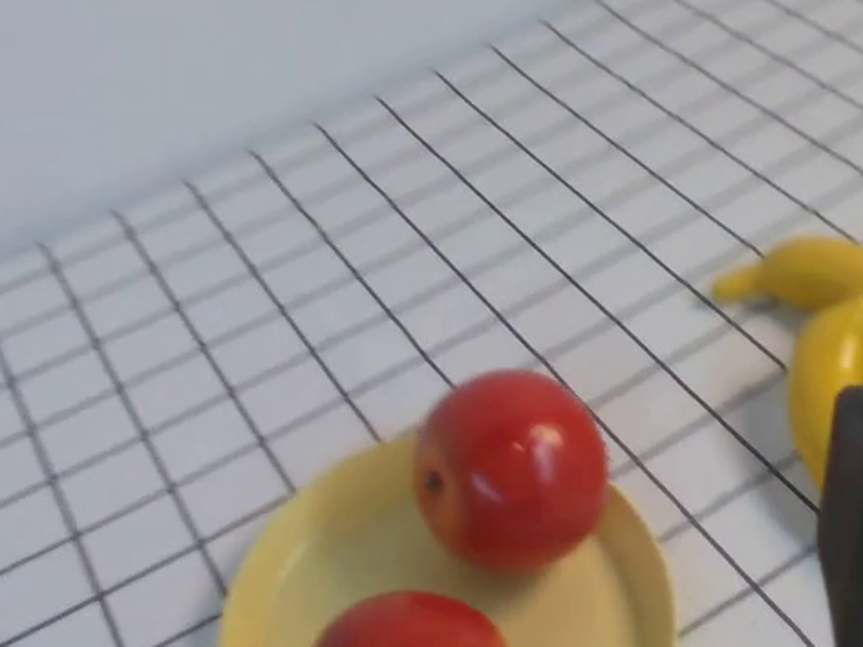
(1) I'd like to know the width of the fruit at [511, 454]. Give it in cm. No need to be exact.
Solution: 8 cm.
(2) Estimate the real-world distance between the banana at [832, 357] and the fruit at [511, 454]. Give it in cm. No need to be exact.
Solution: 16 cm.
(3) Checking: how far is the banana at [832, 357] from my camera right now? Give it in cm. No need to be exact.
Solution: 51 cm.
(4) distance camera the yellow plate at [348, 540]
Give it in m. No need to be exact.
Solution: 0.50 m.
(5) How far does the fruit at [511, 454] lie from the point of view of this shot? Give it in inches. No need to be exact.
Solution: 17 in.
